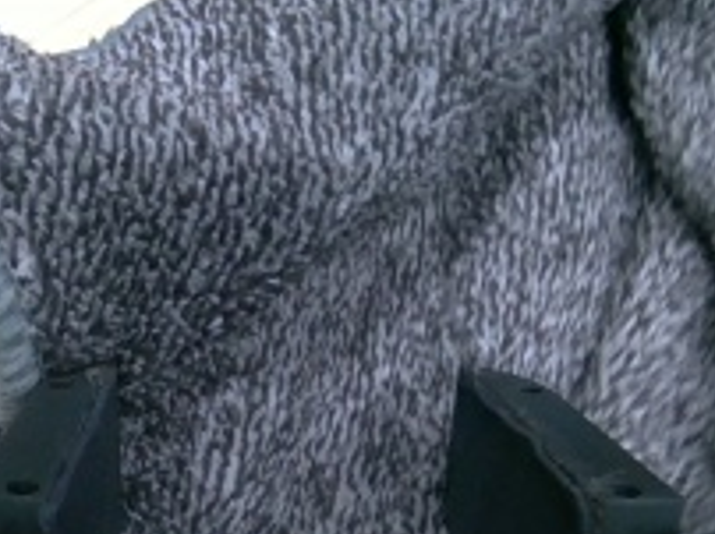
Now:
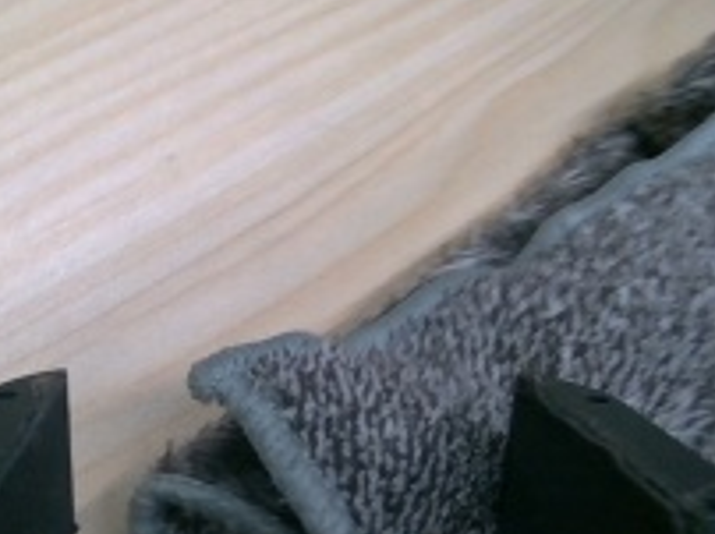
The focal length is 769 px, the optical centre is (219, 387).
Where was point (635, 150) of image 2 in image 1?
out of view
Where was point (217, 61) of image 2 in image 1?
out of view
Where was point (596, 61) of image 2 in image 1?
out of view
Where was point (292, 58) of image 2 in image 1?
out of view
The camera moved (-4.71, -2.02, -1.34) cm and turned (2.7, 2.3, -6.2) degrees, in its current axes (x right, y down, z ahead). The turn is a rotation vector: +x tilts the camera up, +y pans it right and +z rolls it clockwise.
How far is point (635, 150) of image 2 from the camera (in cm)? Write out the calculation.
Match in image 1: out of view, so can't triangulate
Estimated depth ≈ 16.6 cm
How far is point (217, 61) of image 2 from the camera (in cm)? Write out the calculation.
Match in image 1: out of view, so can't triangulate
Estimated depth ≈ 15.8 cm
